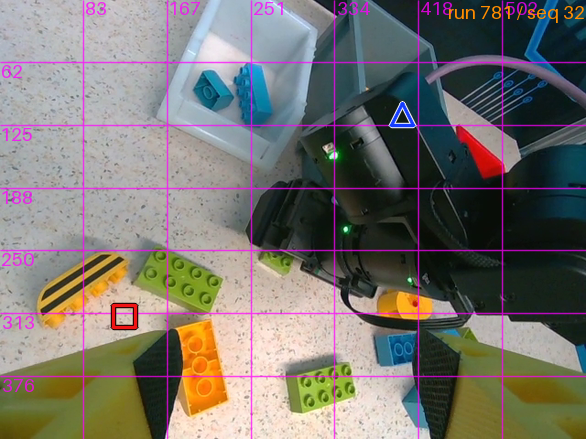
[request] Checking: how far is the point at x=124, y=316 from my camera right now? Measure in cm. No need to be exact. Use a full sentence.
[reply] The point at x=124, y=316 appears at a camera distance of 27 centimeters.
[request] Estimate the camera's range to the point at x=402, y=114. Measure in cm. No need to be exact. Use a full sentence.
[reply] The point at x=402, y=114 is at a depth of 16 centimeters.
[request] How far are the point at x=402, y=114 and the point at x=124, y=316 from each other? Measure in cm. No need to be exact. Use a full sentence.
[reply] The distance from the point at x=402, y=114 to the point at x=124, y=316 is 24 centimeters.
